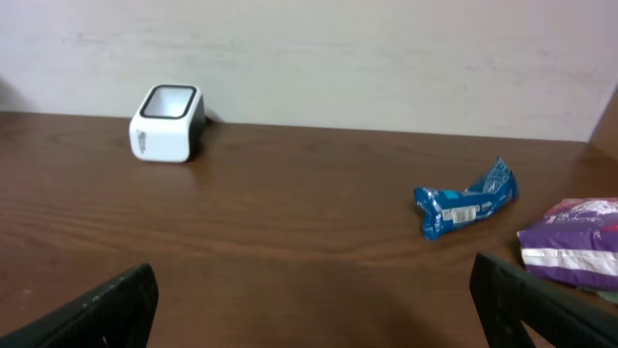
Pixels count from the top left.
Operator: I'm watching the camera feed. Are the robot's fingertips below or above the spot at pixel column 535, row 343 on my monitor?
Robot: Above
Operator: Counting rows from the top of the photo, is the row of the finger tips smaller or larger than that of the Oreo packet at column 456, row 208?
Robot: Larger
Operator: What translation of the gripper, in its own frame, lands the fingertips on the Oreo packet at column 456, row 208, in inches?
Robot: Right by 6.8 inches, down by 4.6 inches and forward by 9.5 inches
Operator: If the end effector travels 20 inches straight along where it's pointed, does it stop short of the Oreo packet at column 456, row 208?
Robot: No
